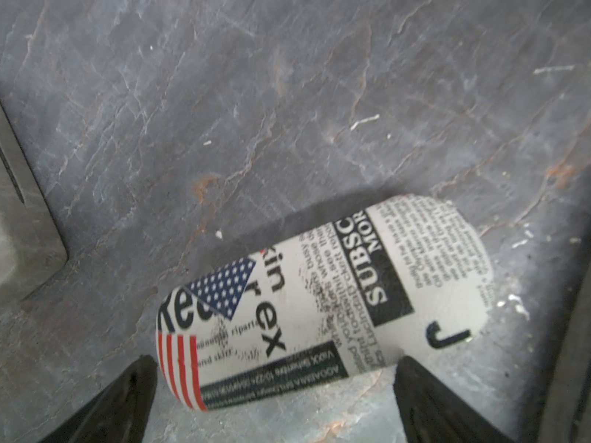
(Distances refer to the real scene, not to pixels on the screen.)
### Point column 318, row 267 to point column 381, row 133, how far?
77 mm.

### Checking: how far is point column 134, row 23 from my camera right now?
156 mm.

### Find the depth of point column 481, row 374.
128 mm.

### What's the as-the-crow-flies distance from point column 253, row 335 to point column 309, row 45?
144 mm.

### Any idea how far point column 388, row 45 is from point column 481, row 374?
163 mm.

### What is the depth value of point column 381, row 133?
135 mm.

